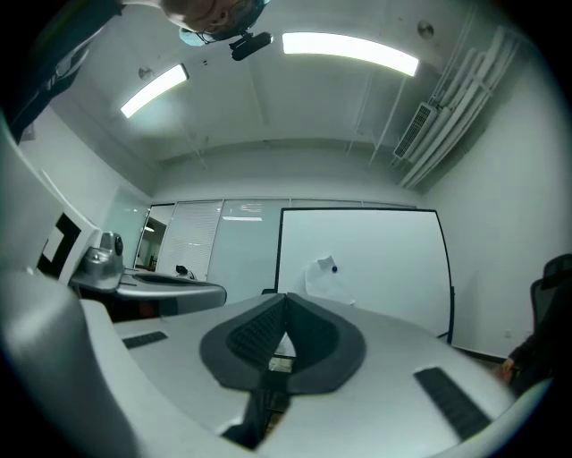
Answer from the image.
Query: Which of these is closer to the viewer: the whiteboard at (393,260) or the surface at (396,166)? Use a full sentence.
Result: Between the whiteboard at (393,260) and the surface at (396,166), the one more in the foreground is the whiteboard at (393,260).
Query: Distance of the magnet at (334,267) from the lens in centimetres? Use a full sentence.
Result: Seen from the camera, the magnet at (334,267) lies at a depth of 68 cm.
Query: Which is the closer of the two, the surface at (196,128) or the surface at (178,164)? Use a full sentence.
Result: Of the surface at (196,128) and the surface at (178,164), the shallower in depth is the surface at (196,128).
